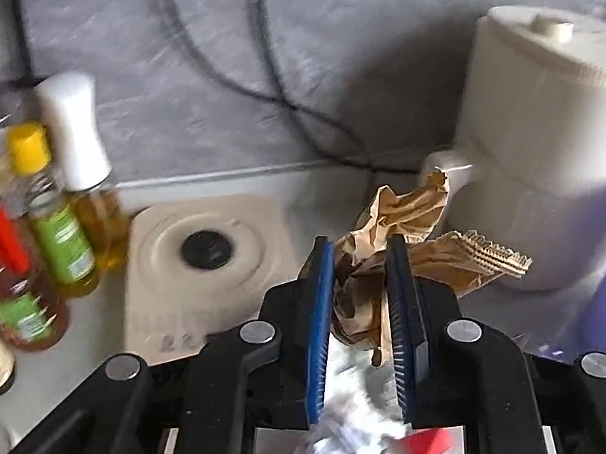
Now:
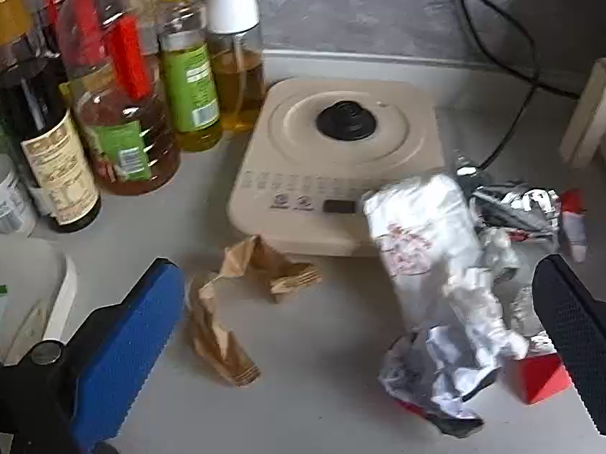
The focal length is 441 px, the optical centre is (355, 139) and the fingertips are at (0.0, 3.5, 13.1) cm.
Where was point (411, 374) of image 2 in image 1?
out of view
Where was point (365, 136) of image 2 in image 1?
[226, 262]
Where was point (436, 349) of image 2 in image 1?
out of view
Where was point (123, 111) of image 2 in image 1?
[13, 287]
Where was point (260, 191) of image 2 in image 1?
[148, 336]
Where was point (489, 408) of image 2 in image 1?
out of view
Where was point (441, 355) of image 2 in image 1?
out of view
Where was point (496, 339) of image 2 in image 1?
[373, 432]
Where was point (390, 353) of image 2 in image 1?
out of view
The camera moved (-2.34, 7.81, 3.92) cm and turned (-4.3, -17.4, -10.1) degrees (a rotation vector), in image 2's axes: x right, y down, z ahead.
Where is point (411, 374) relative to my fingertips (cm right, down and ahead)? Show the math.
In image 1: out of view, so can't triangulate
Depth ≈ 21.3 cm
Right of the camera ≈ 3.1 cm
Down from the camera ≈ 12.7 cm
Offset = (right, down, depth) - fingertips = (3.1, 12.7, 21.3) - (0.0, 3.5, 13.1) = (3.1, 9.2, 8.2) cm
Would closing now pinch that exact spot? no
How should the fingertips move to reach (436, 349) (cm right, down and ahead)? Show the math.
In image 1: out of view, so can't triangulate
Depth ≈ 21.0 cm
Right of the camera ≈ 4.3 cm
Down from the camera ≈ 11.1 cm
Offset = (right, down, depth) - fingertips = (4.3, 11.1, 21.0) - (0.0, 3.5, 13.1) = (4.3, 7.6, 7.9) cm
Would closing now pinch that exact spot? no
